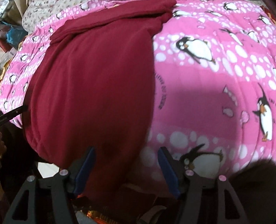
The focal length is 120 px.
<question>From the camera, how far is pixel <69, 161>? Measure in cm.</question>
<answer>Around 14.0 cm.</answer>
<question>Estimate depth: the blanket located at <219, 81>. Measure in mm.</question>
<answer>Roughly 108 mm from the viewpoint.</answer>
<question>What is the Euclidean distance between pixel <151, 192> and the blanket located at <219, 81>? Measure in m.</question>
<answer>They're about 0.147 m apart.</answer>
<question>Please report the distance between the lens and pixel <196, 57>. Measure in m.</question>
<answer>It's 0.124 m away.</answer>
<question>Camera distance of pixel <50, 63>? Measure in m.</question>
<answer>Somewhere near 0.212 m.</answer>
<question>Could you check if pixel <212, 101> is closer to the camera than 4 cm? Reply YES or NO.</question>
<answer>NO</answer>
